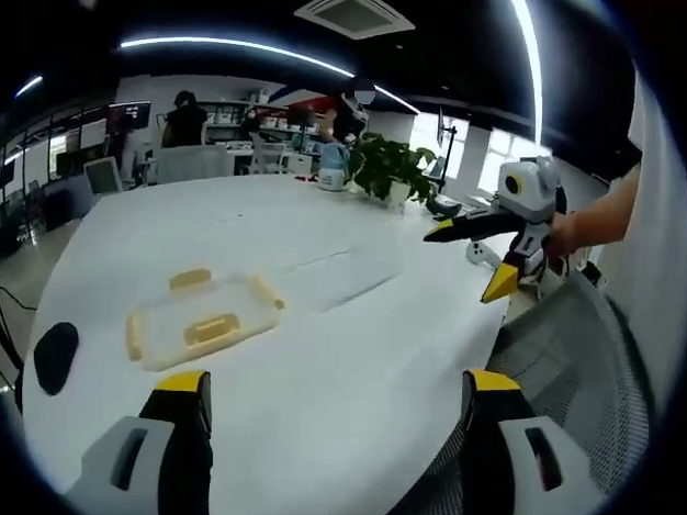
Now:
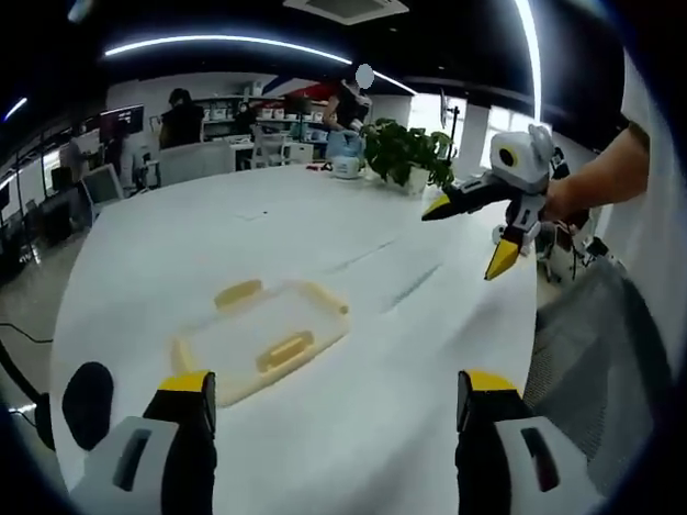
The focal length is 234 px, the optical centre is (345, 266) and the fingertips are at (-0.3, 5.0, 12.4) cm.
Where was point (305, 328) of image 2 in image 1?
[231, 312]
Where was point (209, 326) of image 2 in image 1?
[160, 305]
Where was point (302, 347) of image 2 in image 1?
[226, 329]
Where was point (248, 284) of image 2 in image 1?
[199, 273]
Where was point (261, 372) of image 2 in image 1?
[189, 345]
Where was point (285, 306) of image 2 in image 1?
[227, 295]
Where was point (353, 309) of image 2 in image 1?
[290, 305]
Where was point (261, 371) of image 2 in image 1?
[189, 344]
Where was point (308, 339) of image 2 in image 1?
[233, 323]
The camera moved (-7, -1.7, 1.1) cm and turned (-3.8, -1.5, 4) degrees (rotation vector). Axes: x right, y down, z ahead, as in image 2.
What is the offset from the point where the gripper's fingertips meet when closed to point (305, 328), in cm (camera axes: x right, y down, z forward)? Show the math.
Same point in image 1: (231, 312)
Lens distortion: too large to triangulate
Depth by eye ≈ 24.8 cm
Right of the camera ≈ -4.4 cm
Down from the camera ≈ 6.8 cm
Offset = (right, down, depth) − fingertips = (-4.4, 6.8, 24.8) − (-0.3, 5.0, 12.4) = (-4.1, 1.8, 12.4) cm
Between the fingers? no
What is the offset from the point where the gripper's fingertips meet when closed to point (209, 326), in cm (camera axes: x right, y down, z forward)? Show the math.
Same point in image 1: (160, 305)
Lens distortion: too large to triangulate
Depth by eye ≈ 22.6 cm
Right of the camera ≈ -15.5 cm
Down from the camera ≈ 6.8 cm
Offset = (right, down, depth) − fingertips = (-15.5, 6.8, 22.6) − (-0.3, 5.0, 12.4) = (-15.2, 1.8, 10.2) cm
Between the fingers? no
